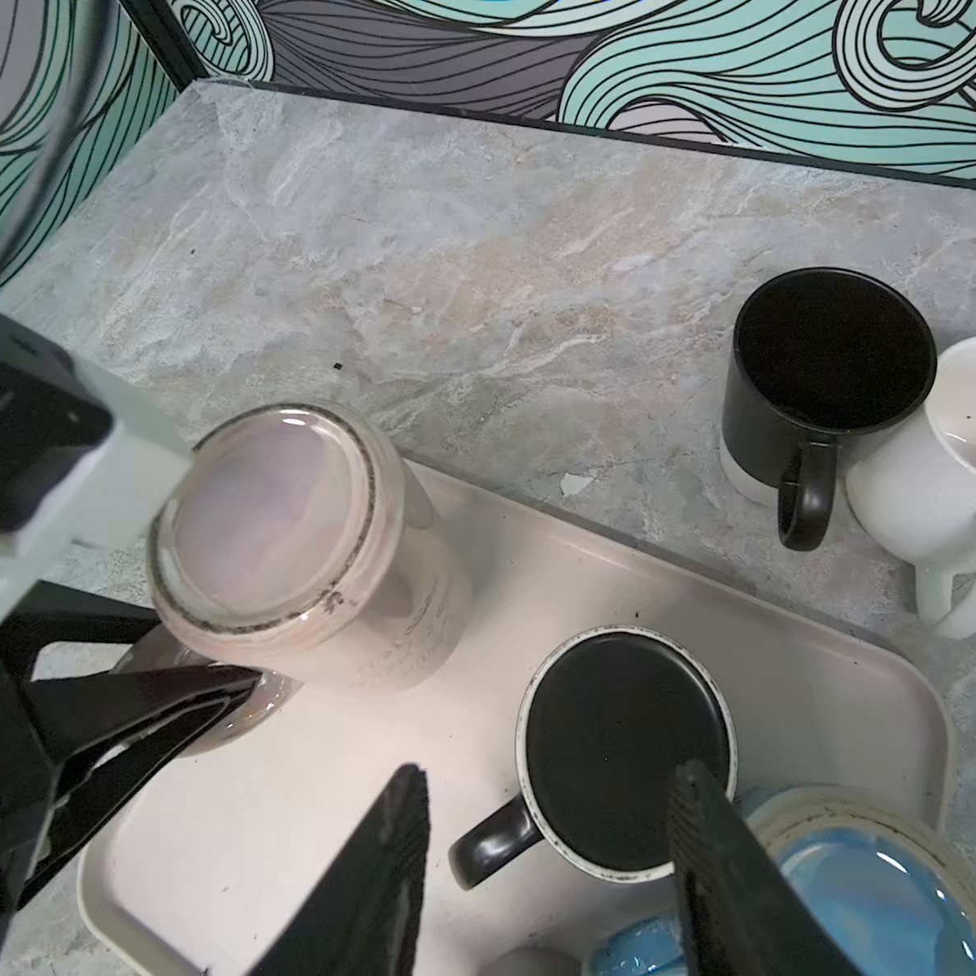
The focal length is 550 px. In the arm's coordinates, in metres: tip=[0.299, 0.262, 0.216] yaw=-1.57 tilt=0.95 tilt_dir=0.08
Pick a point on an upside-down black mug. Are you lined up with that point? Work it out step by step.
Upside-down black mug: pixel (623, 743)
Spot straight below the gripper: (577, 795)
Error right in the picture ≈ 0.017 m
Error up in the picture ≈ 0.016 m
Picture right, in the arm's axes = (cos(yaw), sin(yaw)) = (cos(-1.57), sin(-1.57)) = (0.001, -1.000)
Picture up, in the arm's axes = (-sin(yaw), cos(yaw)) = (1.000, 0.001)
Move = error right · picture right + error up · picture up = 0.017 · (0.001, -1.000) + 0.016 · (1.000, 0.001) = (0.016, -0.017) m
Target = tip + move = (0.299, 0.262) + (0.016, -0.017) = (0.315, 0.245) m
Distance to move = √(0.016² + (-0.017)²) = 0.023 m
Lined up (within 0.02 m)? 0.023 ≥ 0.02, so no
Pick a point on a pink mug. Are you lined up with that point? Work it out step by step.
Pink mug: pixel (301, 541)
Spot straight below the gripper: (577, 795)
Error right in the picture ≈ -0.081 m
Error up in the picture ≈ 0.064 m
Picture right, in the arm's axes = (cos(yaw), sin(yaw)) = (cos(-1.57), sin(-1.57)) = (0.001, -1.000)
Picture up, in the arm's axes = (-sin(yaw), cos(yaw)) = (1.000, 0.001)
Move = error right · picture right + error up · picture up = -0.081 · (0.001, -1.000) + 0.064 · (1.000, 0.001) = (0.064, 0.081) m
Target = tip + move = (0.299, 0.262) + (0.064, 0.081) = (0.363, 0.343) m
Distance to move = √(0.064² + 0.081²) = 0.103 m
Lined up (within 0.02 m)? 0.103 ≥ 0.02, so no
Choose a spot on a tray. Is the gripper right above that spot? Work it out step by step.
Tray: pixel (826, 676)
Spot straight below the gripper: (577, 795)
Error right in the picture ≈ 0.129 m
Error up in the picture ≈ 0.053 m
Picture right, in the arm's axes = (cos(yaw), sin(yaw)) = (cos(-1.57), sin(-1.57)) = (0.001, -1.000)
Picture up, in the arm's axes = (-sin(yaw), cos(yaw)) = (1.000, 0.001)
Move = error right · picture right + error up · picture up = 0.129 · (0.001, -1.000) + 0.053 · (1.000, 0.001) = (0.053, -0.129) m
Target = tip + move = (0.299, 0.262) + (0.053, -0.129) = (0.352, 0.133) m
Distance to move = √(0.053² + (-0.129)²) = 0.139 m
Lined up (within 0.02 m)? 0.139 ≥ 0.02, so no
